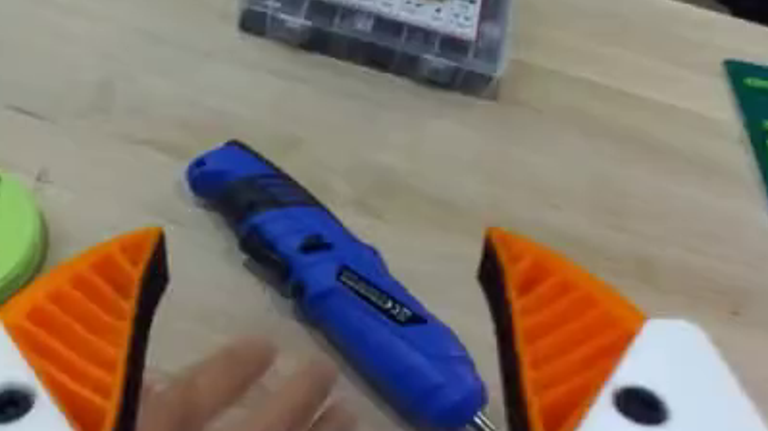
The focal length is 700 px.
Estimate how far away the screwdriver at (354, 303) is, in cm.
39.8
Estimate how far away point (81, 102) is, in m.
0.47
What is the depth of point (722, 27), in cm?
45.8
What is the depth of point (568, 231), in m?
0.45
